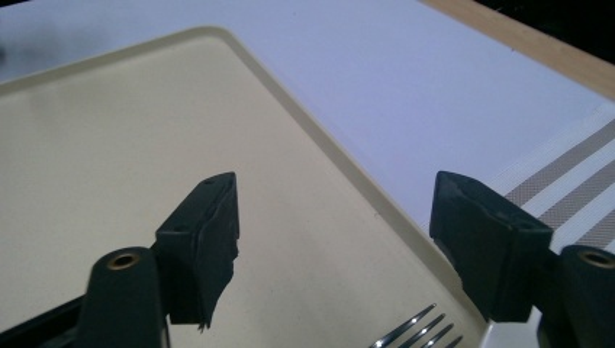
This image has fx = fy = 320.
Behind the spot at (229, 184), at a greater camera distance, sits the spot at (258, 71), by 20 cm.
The spot at (489, 79) has a depth from the camera of 30 cm.
In this image, the depth of the spot at (96, 80) is roughly 30 cm.
From where the picture was taken, the spot at (518, 110) is about 27 cm away.
The camera sees the spot at (586, 103) at a depth of 27 cm.
The spot at (74, 253) appears at a camera distance of 19 cm.
